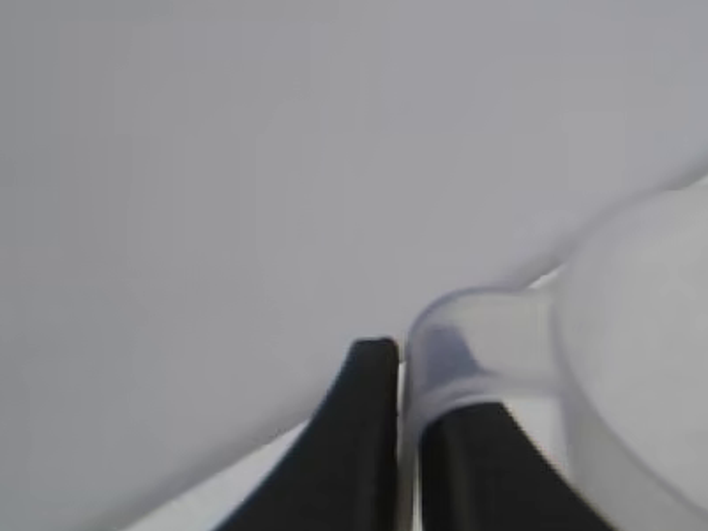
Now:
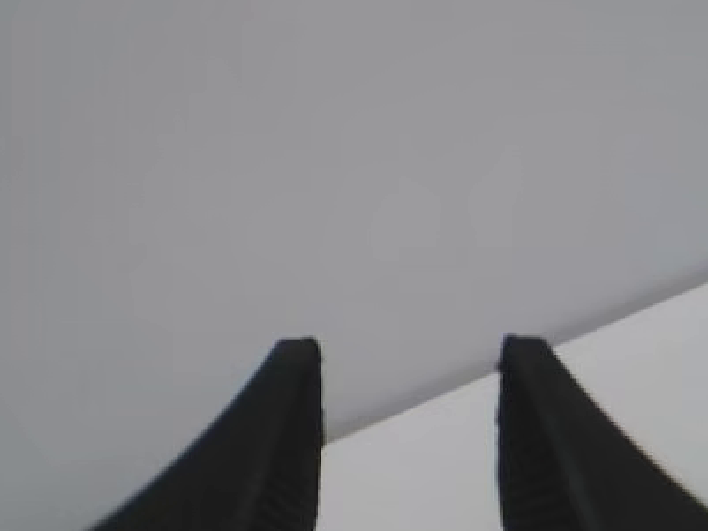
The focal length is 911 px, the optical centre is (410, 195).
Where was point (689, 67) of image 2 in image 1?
[234, 161]
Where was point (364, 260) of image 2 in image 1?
out of view
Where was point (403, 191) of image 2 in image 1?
out of view
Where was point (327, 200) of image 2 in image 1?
out of view
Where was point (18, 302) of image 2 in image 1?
out of view
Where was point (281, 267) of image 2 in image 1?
out of view
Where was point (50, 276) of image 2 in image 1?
out of view
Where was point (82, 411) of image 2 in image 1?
out of view
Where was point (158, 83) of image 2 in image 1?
out of view
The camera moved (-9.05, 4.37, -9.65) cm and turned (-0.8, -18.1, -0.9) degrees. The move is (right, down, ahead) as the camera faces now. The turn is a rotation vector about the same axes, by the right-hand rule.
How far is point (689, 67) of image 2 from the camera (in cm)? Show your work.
Same point in image 1: (234, 161)
Lens distortion: small
Without the rotation = (234, 161) rotated by (0.8, 18.1, 0.9) degrees = (525, 148)
Disparity in x = 525 − 689 = -164 px
Pixels from centre = 525 − 410 = 115 px
Depth = (focal length × move right − pixels from centre × move ahead) / disparity = (911 × (-9.05) − 115 × (-9.65)) / (-164) = (-8244.55 − (-1109.75)) / (-164) = -7134.8 / (-164) = 43.5 cm
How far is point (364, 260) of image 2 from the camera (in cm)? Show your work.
Same point in image 1: out of view, so can't triangulate
Estimated depth ≈ 41.9 cm
